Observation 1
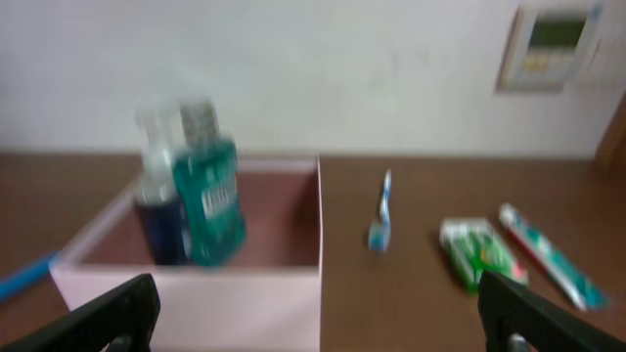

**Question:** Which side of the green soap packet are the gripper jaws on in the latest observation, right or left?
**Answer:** left

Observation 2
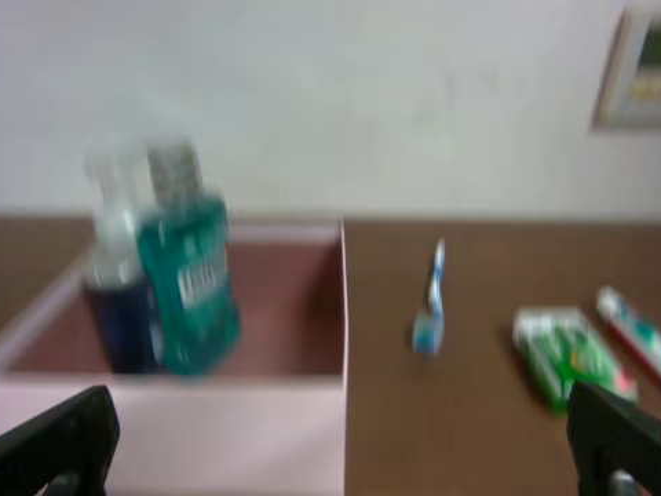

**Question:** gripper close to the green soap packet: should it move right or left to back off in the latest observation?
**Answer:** left

